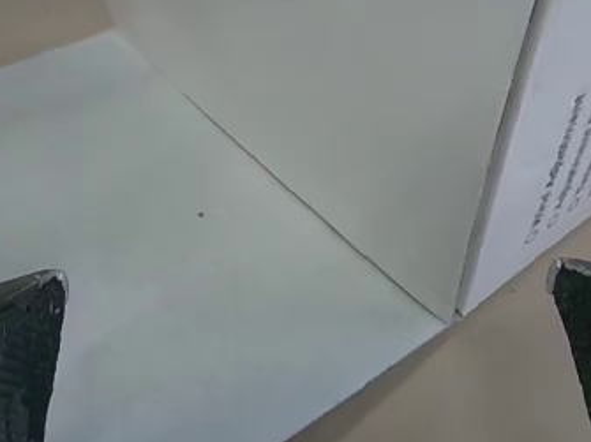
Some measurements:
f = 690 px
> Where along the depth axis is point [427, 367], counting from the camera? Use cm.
14.3 cm
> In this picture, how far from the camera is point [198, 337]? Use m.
0.149 m
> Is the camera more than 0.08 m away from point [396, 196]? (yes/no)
Yes
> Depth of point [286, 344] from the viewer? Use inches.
5.8 in
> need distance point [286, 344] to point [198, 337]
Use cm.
1.9 cm
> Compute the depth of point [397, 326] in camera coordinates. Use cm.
15.0 cm
